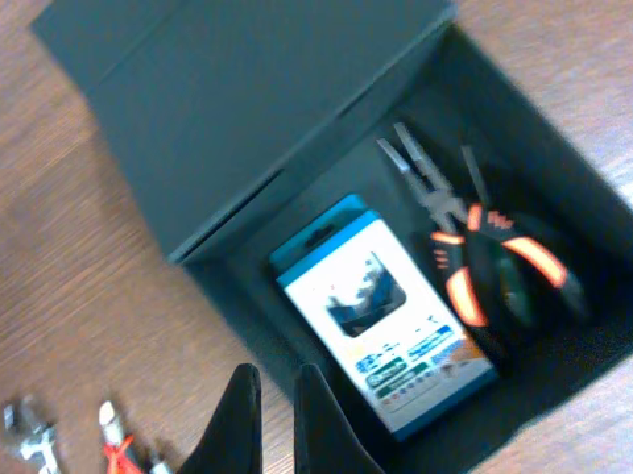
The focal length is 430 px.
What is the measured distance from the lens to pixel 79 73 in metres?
0.32

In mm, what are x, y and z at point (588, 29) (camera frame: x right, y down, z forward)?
(177, -136, 289)

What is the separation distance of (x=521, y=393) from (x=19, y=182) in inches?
15.17

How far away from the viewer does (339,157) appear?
0.979 ft

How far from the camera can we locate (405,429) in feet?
0.92

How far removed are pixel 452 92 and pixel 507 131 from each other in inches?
1.78

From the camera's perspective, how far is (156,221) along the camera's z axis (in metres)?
0.23

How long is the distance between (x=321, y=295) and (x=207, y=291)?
0.07 metres

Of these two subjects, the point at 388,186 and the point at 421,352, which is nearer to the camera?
the point at 421,352

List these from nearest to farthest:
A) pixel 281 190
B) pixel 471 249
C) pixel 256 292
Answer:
pixel 281 190
pixel 471 249
pixel 256 292

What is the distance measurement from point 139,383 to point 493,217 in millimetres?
278

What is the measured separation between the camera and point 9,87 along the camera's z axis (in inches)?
12.95

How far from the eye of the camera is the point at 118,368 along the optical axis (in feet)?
1.05

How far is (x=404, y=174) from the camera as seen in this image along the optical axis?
0.973 ft

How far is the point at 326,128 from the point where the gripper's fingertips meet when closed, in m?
0.16

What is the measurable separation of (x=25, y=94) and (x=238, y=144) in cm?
22.5

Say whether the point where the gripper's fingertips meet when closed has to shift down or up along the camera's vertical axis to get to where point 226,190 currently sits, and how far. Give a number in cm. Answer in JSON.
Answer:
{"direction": "up", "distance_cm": 5.9}

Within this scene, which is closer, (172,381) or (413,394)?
(413,394)

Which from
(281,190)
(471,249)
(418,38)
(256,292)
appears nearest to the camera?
(418,38)

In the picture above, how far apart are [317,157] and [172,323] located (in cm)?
16.8

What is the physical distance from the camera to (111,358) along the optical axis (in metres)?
0.32

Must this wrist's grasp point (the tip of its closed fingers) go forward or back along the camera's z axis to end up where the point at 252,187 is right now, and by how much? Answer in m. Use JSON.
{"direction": "forward", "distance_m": 0.132}

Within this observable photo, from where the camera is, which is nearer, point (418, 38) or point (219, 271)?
point (418, 38)

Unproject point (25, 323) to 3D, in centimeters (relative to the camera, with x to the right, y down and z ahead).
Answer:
(-23.5, 7.0, 32.9)

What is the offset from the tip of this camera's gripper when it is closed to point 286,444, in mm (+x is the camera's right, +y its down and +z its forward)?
(-15, 117, 214)

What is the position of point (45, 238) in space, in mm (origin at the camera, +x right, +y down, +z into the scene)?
(-216, 2, 327)

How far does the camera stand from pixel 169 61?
0.27m
